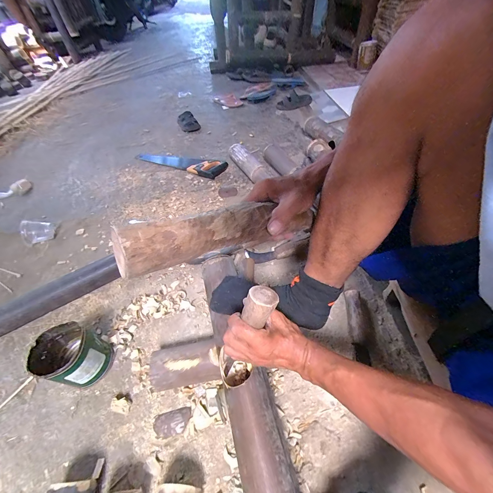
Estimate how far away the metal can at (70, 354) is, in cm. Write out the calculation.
Edges: (27, 355), (114, 355)
Physical span ~ 17.8 cm
Span in the image = 114 - 27 = 87 px
Focal length ~ 240 px
Depth = focal length * physical span / span in the image = 240 * 17.8 / 87 = 49.1 cm
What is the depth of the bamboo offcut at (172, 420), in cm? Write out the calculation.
Edges: (153, 428), (191, 416)
Physical span ~ 7.6 cm
Span in the image = sqrt((191 - 153)**2 + (428 - 416)**2) = 40 px
Depth = focal length * physical span / span in the image = 240 * 7.6 / 40 = 45.6 cm
